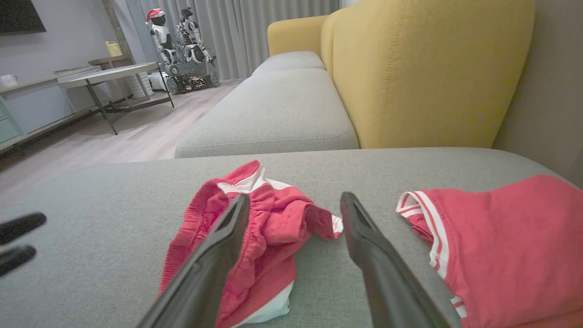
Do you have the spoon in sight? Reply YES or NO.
NO
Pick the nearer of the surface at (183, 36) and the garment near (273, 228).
the garment near (273, 228)
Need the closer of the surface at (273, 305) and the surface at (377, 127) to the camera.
the surface at (273, 305)
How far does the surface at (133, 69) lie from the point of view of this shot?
approximately 187.6 centimeters
